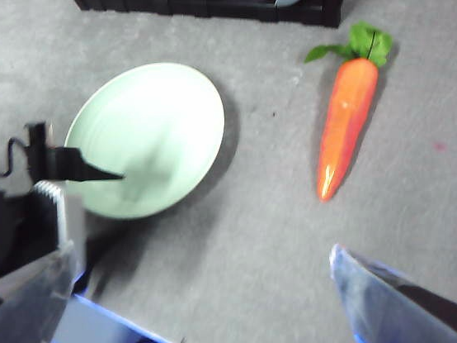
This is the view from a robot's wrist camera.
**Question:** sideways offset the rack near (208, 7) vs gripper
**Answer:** Right: 3 mm

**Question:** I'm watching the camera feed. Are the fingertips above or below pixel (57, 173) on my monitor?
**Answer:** Below

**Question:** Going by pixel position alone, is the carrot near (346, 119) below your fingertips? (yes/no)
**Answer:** No

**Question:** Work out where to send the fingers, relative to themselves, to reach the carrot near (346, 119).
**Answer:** Right: 131 mm, up: 2 mm, forward: 231 mm

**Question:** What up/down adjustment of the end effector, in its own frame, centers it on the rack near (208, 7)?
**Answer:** Up: 109 mm

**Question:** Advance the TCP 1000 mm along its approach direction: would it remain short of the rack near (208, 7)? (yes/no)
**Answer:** No

